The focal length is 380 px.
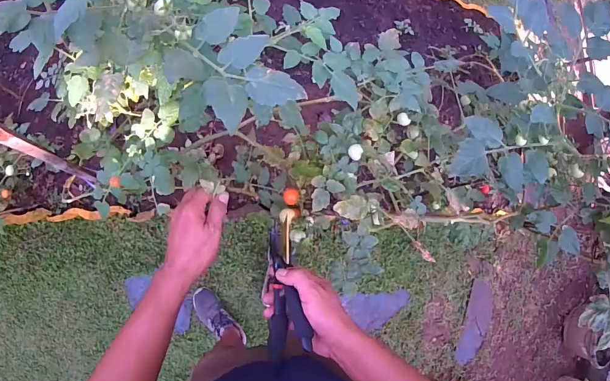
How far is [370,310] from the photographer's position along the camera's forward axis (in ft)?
4.828

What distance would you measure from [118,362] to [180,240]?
173mm

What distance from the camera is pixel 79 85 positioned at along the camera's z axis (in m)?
0.302

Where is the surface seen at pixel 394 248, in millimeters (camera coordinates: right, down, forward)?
(377, 236, 1536)

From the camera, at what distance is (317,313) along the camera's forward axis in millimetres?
429

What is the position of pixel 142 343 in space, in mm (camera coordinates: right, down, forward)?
(-187, 169, 376)

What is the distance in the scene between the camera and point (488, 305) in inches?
64.73

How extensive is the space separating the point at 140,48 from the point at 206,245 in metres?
0.250

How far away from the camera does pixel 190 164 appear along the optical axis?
64.2 cm

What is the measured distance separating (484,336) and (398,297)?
1.923 feet

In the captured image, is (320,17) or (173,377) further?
(173,377)

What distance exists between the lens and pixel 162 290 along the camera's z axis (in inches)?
16.62

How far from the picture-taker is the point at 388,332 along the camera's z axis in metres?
1.517

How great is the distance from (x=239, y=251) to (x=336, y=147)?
3.137ft

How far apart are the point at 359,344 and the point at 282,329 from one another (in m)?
0.138

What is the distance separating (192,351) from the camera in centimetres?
131.5

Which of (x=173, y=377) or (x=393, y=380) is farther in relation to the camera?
(x=173, y=377)

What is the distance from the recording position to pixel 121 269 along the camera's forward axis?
1.258 meters

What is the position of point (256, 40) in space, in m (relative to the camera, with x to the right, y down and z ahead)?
(-0.039, -0.129, 0.300)

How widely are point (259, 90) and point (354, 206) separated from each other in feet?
0.736
